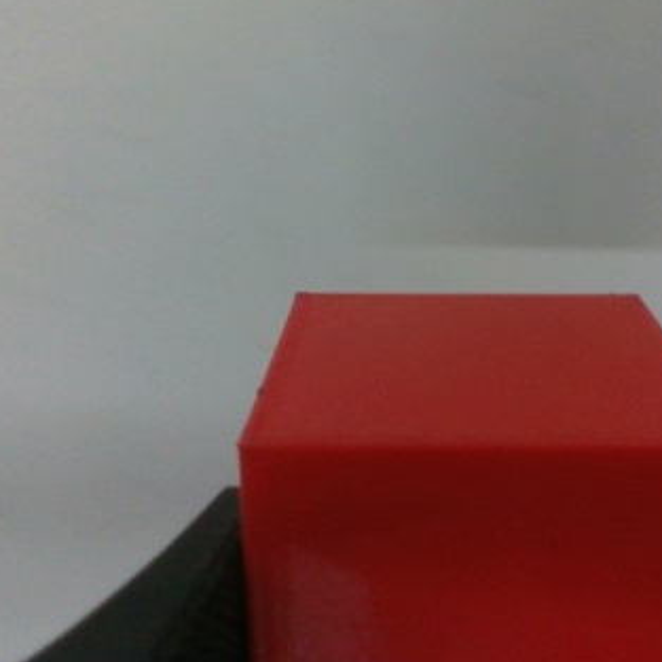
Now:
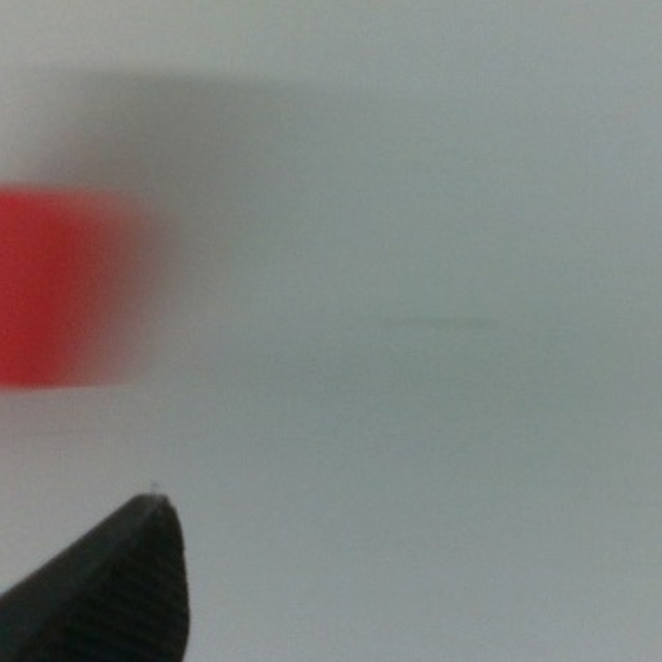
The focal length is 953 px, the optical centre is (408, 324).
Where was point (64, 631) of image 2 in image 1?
on the gripper
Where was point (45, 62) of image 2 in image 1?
[462, 114]
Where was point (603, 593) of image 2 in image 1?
out of view
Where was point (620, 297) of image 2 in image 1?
out of view
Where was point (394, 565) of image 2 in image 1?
out of view
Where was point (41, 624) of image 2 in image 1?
on the gripper
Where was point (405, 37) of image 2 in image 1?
out of view
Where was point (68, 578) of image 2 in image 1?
on the gripper
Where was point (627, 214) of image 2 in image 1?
out of view
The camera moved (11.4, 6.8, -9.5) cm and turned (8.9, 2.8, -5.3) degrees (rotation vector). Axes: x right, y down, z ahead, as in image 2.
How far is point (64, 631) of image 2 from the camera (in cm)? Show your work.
Match in image 1: it moves with the camera, so can't triangulate
Depth by eye ≈ 8.6 cm
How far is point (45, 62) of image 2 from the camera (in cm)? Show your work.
Match in image 1: (462, 114)
Lens distortion: small
Without the rotation = (462, 114) rotated by (-8.9, -2.8, 5.3) degrees = (427, 269)
Parallax in x = 427 - 45 = 382 px
Pixels from centre = 427 - 408 = 19 px
Depth = (focal length * move right - pixels from centre * move ahead) / parallax = (953 * 11.4 - 19 * (-9.5)) / 382 = (10864.2 - (-180.5)) / 382 = 11044.7 / 382 = 28.9 cm
